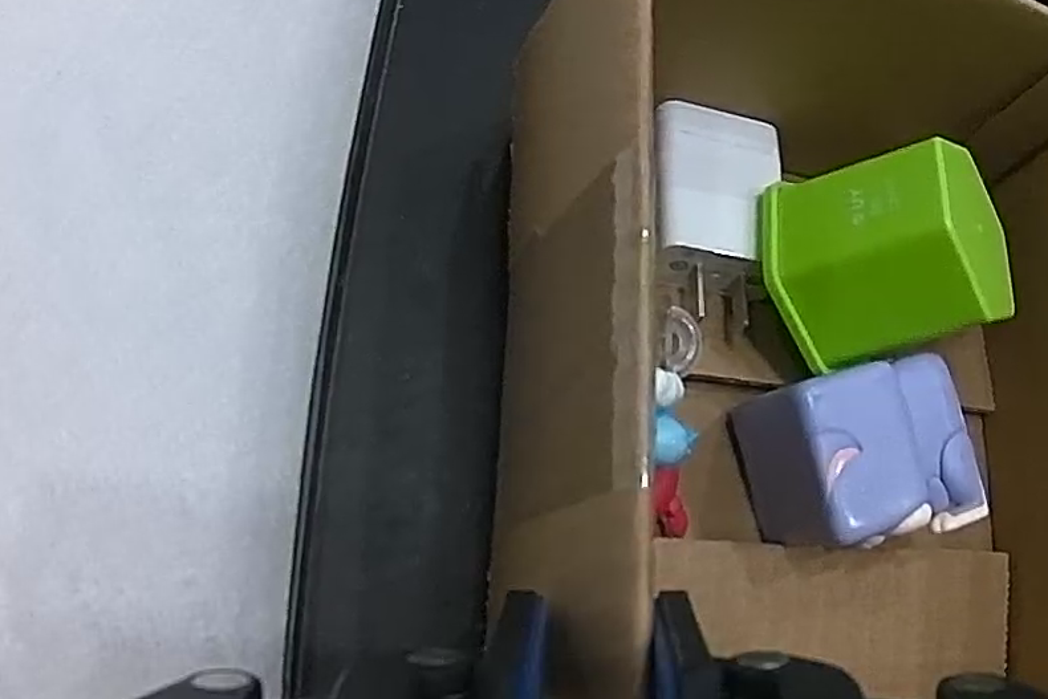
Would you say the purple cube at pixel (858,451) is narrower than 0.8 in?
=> nope
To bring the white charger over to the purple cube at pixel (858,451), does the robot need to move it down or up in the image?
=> down
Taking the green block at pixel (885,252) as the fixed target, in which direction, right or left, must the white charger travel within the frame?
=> right
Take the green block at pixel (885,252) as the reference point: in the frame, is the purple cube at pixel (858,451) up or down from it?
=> down
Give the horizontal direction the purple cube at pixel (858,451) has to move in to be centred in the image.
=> left
